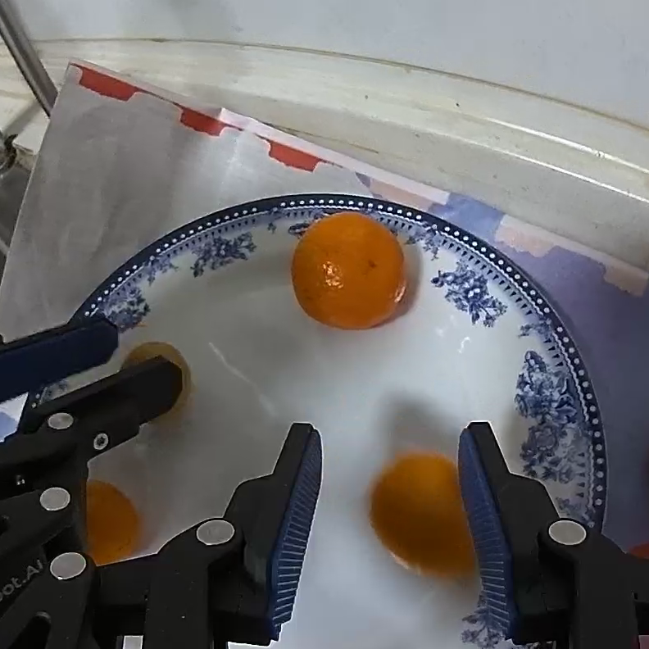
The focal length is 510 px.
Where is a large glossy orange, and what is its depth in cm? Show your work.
Location: (347, 265)
Edges: (348, 211), (348, 329)
Span in the image = 329 - 211 = 118 px
Real span ≈ 4.1 cm
Depth = focal length * real span / span in the image = 510 * 4.1 / 118 = 17.7 cm
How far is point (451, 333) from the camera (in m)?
0.179
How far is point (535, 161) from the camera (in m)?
0.175
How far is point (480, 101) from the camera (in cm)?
18.2
